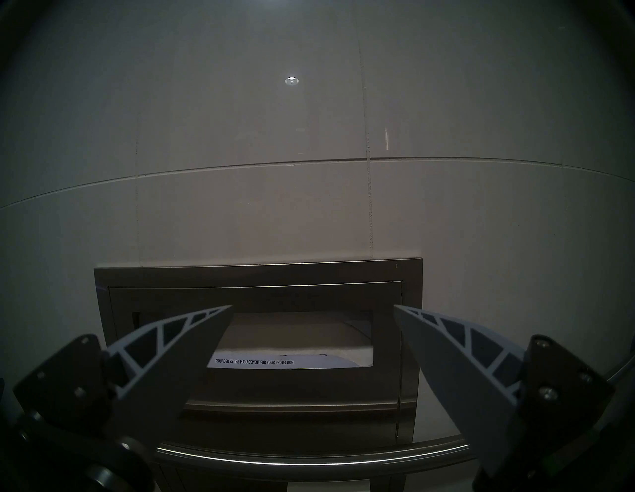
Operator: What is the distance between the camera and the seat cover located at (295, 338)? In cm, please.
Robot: Approximately 31.6 cm.
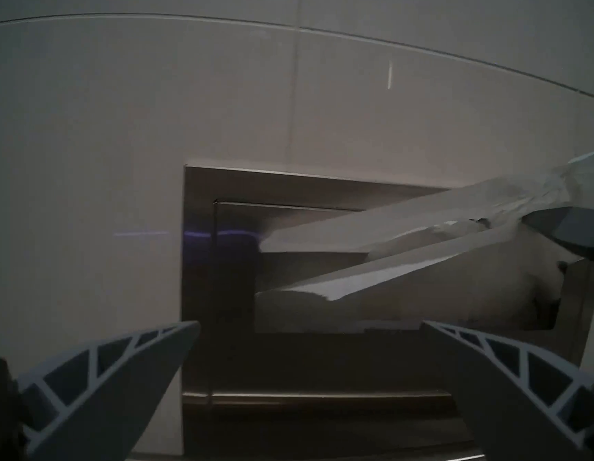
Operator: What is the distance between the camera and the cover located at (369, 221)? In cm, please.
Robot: Approximately 28.2 cm.
